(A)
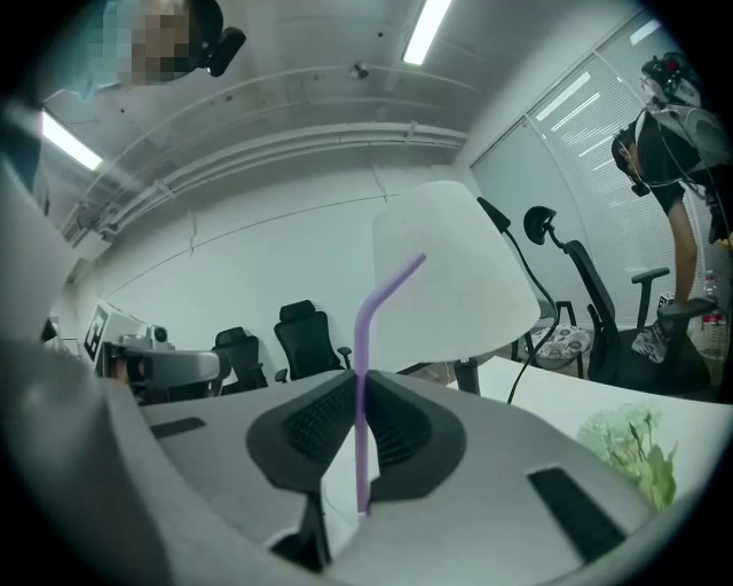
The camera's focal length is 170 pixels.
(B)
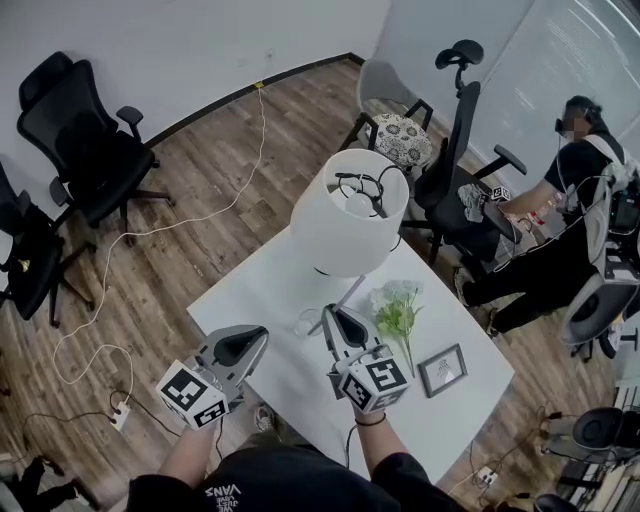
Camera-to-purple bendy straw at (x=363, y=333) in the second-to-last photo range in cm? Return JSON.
{"answer_cm": 11}

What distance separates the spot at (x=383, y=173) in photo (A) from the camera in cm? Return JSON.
{"answer_cm": 207}

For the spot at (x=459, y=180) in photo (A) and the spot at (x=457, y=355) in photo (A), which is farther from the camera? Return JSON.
{"answer": "spot at (x=459, y=180) in photo (A)"}

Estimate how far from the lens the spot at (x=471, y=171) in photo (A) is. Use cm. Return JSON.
{"answer_cm": 203}

